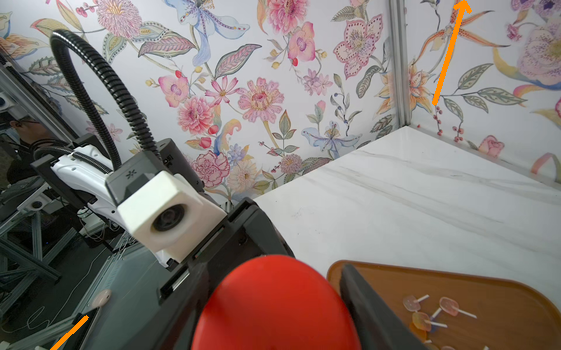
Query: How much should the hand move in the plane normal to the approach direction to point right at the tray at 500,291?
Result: right by 34.2 centimetres, down by 20.1 centimetres
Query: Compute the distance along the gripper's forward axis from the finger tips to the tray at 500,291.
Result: approx. 12.8 centimetres
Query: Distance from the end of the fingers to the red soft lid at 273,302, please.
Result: approx. 2.5 centimetres
